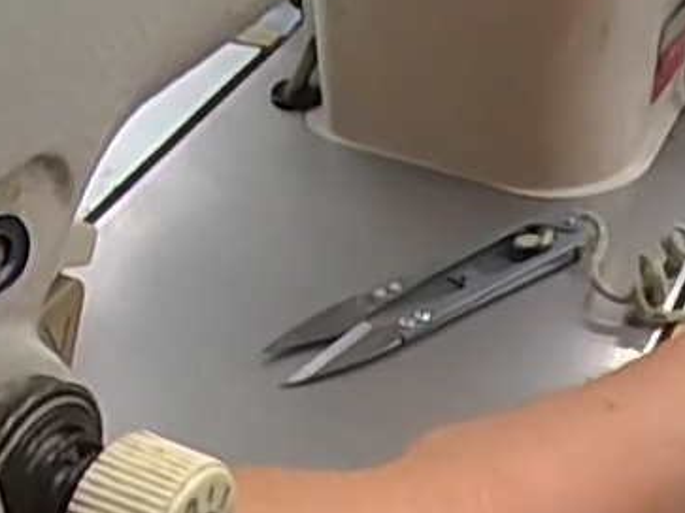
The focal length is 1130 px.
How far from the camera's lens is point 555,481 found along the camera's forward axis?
0.22 m

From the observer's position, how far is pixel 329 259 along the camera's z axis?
353mm

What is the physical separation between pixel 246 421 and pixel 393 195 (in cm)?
10.5

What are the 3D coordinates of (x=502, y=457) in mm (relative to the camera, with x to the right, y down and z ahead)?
(33, 41, 228)

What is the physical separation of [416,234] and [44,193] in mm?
231

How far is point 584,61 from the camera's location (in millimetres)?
341

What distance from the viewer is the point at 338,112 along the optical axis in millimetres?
390

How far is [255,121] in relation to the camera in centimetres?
40.8

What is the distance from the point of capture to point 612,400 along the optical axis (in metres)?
0.24

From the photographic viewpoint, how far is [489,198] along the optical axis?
367 millimetres

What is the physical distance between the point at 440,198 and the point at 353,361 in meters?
0.08

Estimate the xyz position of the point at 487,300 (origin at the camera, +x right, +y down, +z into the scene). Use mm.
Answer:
(42, 13, 327)

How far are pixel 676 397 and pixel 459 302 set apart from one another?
0.325 ft

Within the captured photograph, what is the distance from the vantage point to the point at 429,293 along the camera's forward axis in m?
0.33

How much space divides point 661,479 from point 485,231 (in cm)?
13.9

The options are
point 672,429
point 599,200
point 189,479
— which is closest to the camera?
point 189,479

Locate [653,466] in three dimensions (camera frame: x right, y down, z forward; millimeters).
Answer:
(63, 42, 224)

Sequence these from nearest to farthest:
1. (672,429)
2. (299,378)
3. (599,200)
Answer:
(672,429) → (299,378) → (599,200)

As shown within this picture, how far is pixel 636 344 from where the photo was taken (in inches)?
12.53

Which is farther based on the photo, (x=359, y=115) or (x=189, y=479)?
(x=359, y=115)

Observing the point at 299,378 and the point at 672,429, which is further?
the point at 299,378

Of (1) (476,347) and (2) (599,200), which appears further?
(2) (599,200)

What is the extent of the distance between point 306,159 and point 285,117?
0.86 inches
